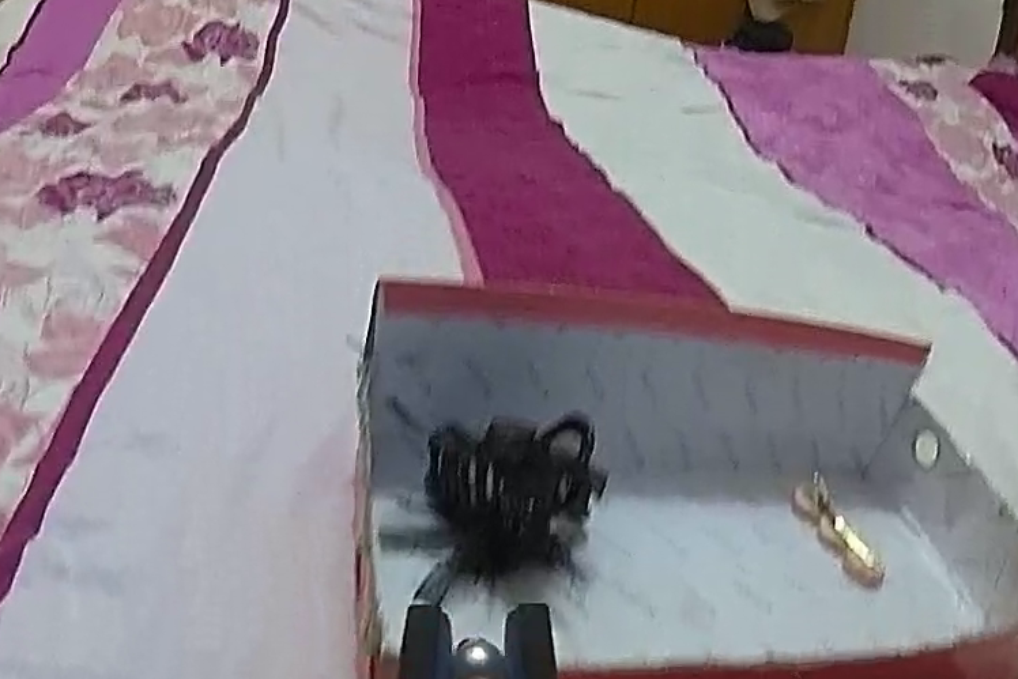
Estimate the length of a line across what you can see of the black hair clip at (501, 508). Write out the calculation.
True size: about 6.2 cm
Opposite edges: (434, 514), (591, 502)
Size in the image = sqrt((591 - 434)^2 + (514 - 502)^2) = 157 px
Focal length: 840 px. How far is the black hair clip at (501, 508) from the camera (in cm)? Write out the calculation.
Depth = focal length * true size / size in the image = 840 * 6.2 / 157 = 33.2 cm
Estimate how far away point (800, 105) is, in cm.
112.0
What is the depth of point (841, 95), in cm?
119.0
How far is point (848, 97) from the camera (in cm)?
119.4
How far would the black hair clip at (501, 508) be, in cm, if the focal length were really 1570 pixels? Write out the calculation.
Depth = focal length * true size / size in the image = 1570 * 6.2 / 157 = 62.0 cm
